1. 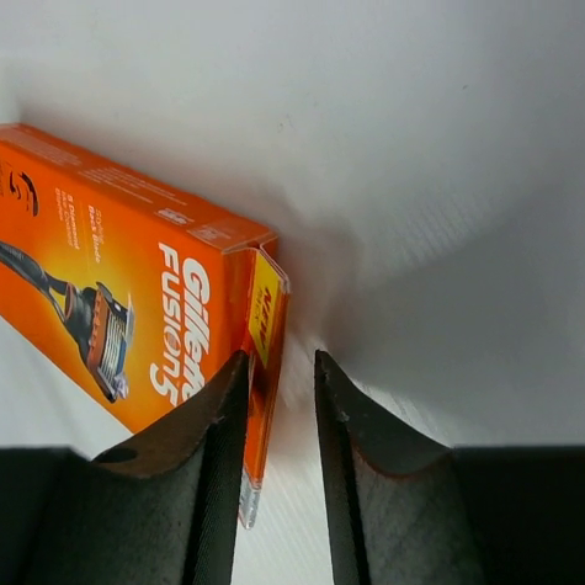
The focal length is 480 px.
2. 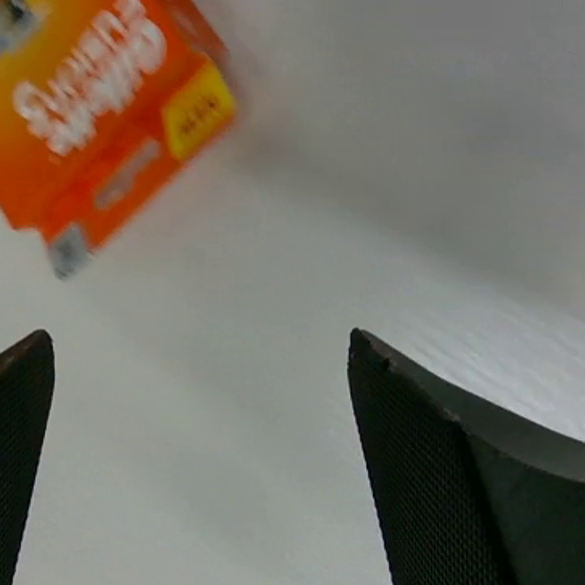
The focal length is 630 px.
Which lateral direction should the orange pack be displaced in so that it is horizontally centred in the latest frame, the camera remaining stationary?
Right.
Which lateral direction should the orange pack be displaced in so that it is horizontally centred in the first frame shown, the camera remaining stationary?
Right.
